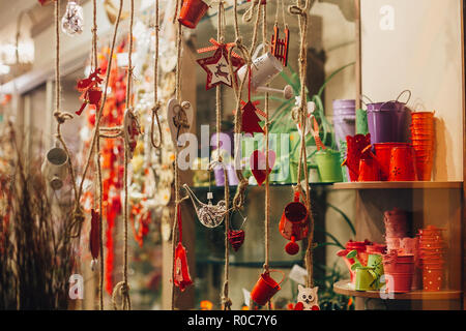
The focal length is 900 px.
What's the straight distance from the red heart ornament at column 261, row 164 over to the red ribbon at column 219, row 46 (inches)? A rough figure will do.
roughly 9 inches
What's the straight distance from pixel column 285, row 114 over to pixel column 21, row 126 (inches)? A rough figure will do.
roughly 22 inches
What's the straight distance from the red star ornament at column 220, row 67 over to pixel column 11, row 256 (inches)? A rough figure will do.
roughly 19 inches
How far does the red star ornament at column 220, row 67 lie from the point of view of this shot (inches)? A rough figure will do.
roughly 60 inches
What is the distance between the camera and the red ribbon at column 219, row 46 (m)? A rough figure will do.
roughly 1.53 meters
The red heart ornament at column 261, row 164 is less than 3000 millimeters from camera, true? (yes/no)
yes
